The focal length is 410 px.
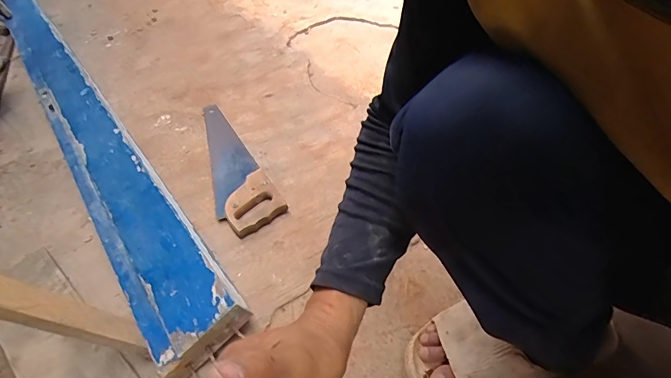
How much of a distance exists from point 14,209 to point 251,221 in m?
0.54

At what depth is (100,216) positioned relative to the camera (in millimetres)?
754

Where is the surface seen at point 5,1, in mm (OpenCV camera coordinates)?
(-1286, -730, 1594)

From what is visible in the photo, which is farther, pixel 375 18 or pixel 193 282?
pixel 375 18

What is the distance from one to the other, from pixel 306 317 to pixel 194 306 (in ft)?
1.02

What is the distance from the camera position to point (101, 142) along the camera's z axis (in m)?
0.86

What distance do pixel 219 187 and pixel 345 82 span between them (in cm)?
54.2

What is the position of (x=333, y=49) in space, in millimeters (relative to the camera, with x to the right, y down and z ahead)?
(-8, -471, 1378)

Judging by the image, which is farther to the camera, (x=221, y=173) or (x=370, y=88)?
(x=370, y=88)

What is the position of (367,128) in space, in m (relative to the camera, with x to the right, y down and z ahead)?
(0.032, -0.061, 0.410)

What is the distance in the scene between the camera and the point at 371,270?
0.35 meters

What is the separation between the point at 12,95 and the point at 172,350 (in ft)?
3.61

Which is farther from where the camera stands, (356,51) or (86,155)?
(356,51)

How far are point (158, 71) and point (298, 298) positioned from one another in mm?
998

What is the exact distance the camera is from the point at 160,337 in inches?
22.78

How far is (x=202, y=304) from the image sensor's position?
570 millimetres

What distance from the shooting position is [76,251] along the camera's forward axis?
770 millimetres

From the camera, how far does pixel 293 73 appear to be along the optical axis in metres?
1.27

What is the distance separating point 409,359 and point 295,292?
8.46 inches

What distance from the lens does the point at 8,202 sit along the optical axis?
2.957 feet

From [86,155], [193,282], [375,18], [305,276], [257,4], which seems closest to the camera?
[193,282]

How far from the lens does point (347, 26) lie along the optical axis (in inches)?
58.69

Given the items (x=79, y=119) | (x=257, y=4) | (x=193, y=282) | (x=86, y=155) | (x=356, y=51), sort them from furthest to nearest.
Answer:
(x=257, y=4)
(x=356, y=51)
(x=79, y=119)
(x=86, y=155)
(x=193, y=282)
